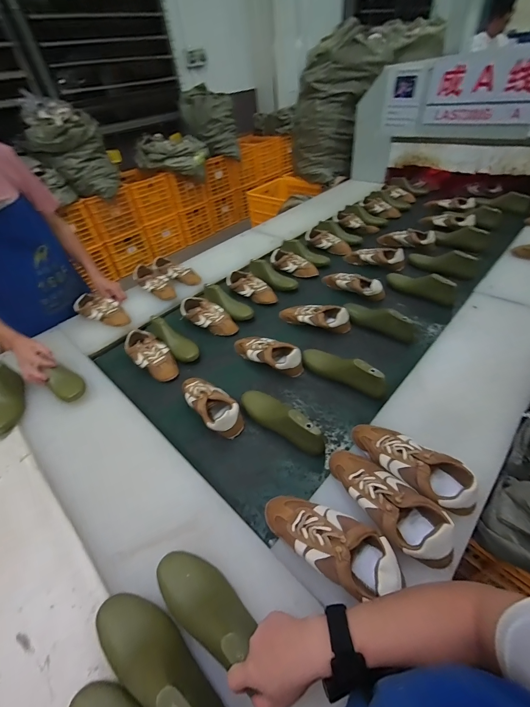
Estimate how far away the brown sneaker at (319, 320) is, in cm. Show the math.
Opposite edges: (280, 311), (350, 325)
True span parallel to the image plane ≈ 24.2 cm
Span in the image = sqrt((350 - 280)^2 + (325 - 311)^2) = 71 px
Focal length ≈ 300 px
Distance from the camera = focal length * true span / span in the image = 300 * 24.2 / 71 = 102.3 cm
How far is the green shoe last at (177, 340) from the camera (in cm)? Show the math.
Opposite edges: (150, 322), (198, 360)
True span parallel to the image plane ≈ 20.3 cm
Span in the image = sqrt((198 - 150)^2 + (360 - 322)^2) = 61 px
Distance from the camera = focal length * true span / span in the image = 300 * 20.3 / 61 = 99.8 cm
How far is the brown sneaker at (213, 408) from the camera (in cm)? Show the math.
Opposite edges: (190, 378), (238, 435)
True span parallel to the image plane ≈ 19.7 cm
Span in the image = sqrt((238 - 190)^2 + (435 - 378)^2) = 75 px
Distance from the camera = focal length * true span / span in the image = 300 * 19.7 / 75 = 78.8 cm
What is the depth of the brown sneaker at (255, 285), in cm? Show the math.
Opposite edges: (229, 274), (276, 302)
True span parallel to the image plane ≈ 21.6 cm
Span in the image = sqrt((276 - 229)^2 + (302 - 274)^2) = 55 px
Distance from the camera = focal length * true span / span in the image = 300 * 21.6 / 55 = 117.8 cm
